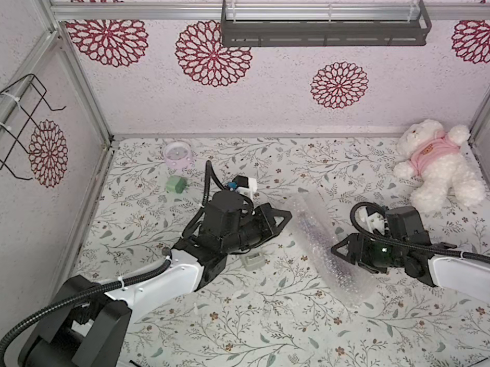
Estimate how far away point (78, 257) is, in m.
0.989
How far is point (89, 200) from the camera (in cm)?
114.0
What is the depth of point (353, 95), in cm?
118.1
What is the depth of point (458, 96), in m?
1.164
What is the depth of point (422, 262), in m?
0.674
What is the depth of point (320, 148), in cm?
121.5
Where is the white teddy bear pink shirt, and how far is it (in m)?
(432, 155), 1.070 m
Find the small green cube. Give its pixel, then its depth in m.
(173, 184), 1.094 m
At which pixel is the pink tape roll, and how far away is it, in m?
(179, 157), 1.151 m
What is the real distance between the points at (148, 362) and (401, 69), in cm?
98.0
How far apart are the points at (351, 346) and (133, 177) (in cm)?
74.4
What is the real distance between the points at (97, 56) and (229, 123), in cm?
42.3
